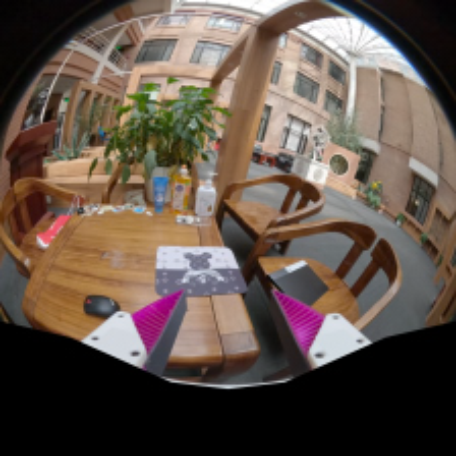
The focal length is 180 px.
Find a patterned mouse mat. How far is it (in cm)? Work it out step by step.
Pixel: (198, 269)
Edge pixels: (155, 271), (239, 271)
Apparent span = 239 - 155 = 84 px
True span ~ 24.9 cm
Distance = focal length * true span / apparent span = 180 * 24.9 / 84 = 53.4 cm
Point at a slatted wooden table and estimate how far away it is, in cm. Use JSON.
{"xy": [123, 255], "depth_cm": 47.7}
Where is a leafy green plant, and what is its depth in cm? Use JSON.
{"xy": [174, 127], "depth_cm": 89.4}
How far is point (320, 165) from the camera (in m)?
4.984
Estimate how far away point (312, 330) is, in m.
0.085
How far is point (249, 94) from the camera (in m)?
1.400
